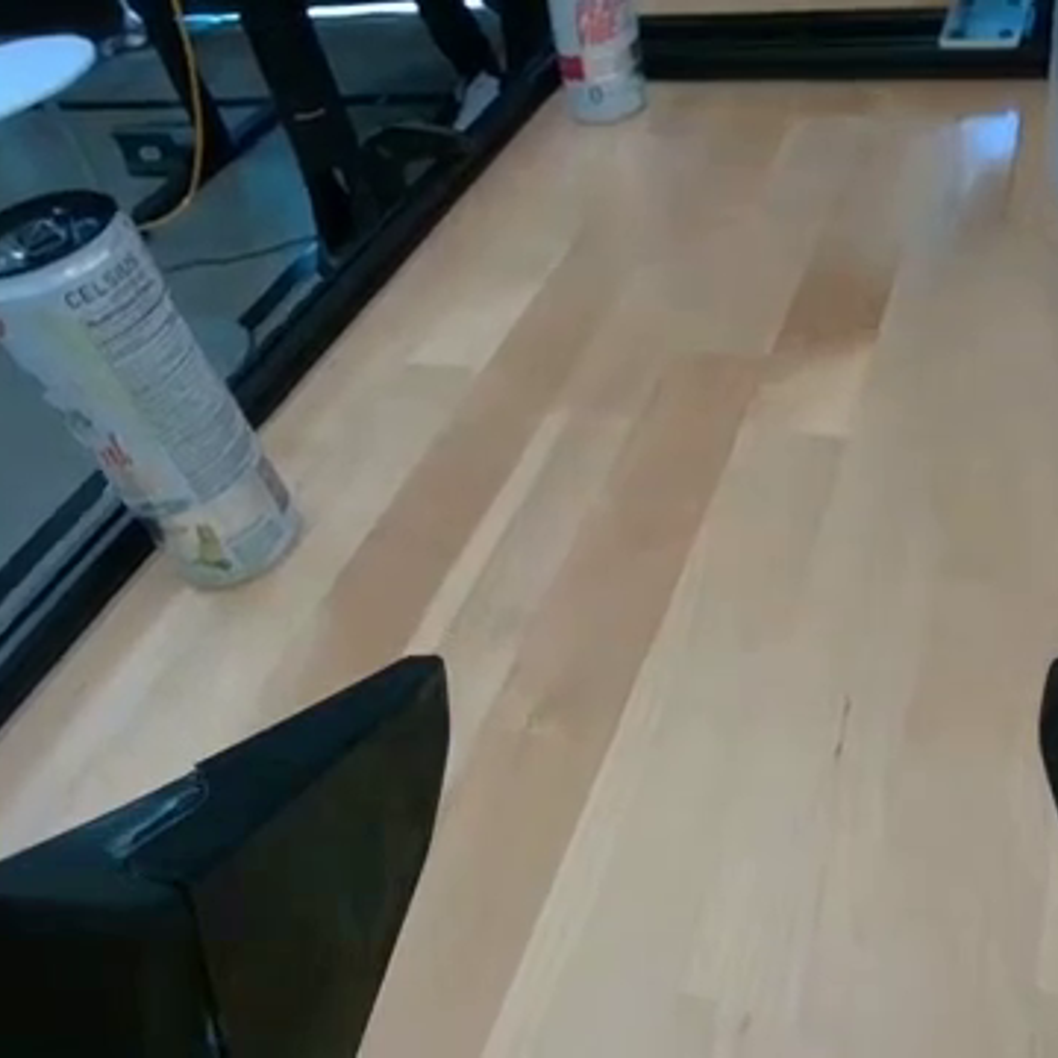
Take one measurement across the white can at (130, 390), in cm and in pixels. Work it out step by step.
Real span ≈ 5.4 cm
Edge pixels: (77, 436), (193, 336)
Apparent span = √((193 - 77)² + (436 - 336)²) = 153 px
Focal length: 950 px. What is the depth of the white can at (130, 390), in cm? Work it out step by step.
Distance = focal length · real span / apparent span = 950 · 5.4 / 153 = 33.5 cm
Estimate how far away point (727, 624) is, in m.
0.354
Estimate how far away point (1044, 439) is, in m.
0.393
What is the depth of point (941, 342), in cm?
44.6
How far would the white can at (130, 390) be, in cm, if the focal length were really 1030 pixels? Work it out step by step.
Distance = focal length · real span / apparent span = 1030 · 5.4 / 153 = 36.4 cm
